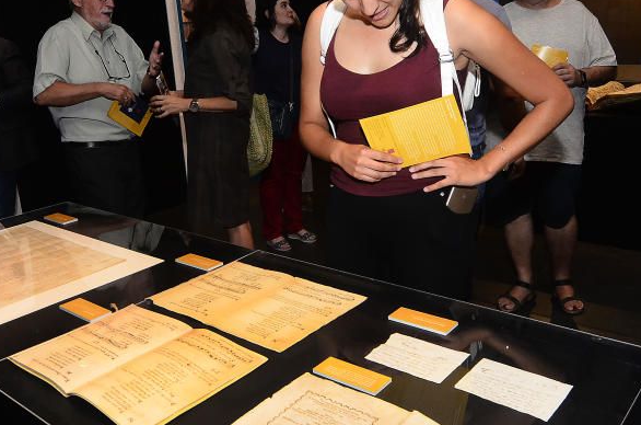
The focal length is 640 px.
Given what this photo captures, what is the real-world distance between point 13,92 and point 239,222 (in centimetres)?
125

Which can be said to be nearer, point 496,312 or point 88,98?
point 496,312

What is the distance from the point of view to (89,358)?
115 cm

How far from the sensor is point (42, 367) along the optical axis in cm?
114

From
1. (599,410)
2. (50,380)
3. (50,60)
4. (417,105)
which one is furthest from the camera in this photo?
(50,60)

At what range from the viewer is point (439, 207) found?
1526 mm

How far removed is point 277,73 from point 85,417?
3037 millimetres

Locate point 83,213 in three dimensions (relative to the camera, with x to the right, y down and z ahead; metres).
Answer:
(-0.76, 0.00, 2.08)

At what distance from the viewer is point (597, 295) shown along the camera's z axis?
3.18 m

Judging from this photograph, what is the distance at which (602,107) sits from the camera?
358 cm

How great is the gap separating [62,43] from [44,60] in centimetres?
11

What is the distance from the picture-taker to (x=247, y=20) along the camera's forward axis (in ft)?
9.42

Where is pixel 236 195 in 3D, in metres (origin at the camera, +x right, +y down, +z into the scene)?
(-0.38, -0.08, 2.93)

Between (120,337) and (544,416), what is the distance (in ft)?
2.49

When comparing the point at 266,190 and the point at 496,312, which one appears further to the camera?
the point at 266,190

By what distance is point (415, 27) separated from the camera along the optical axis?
4.73 feet

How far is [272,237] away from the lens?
4137mm

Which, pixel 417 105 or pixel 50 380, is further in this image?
pixel 417 105

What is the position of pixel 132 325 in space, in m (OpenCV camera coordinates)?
(-0.36, 0.22, 1.26)

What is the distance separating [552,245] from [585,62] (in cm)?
86

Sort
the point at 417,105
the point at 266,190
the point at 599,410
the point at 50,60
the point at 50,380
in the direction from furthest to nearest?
the point at 266,190 > the point at 50,60 > the point at 417,105 > the point at 50,380 > the point at 599,410

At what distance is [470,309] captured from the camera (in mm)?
1239

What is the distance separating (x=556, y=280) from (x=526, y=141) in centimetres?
176
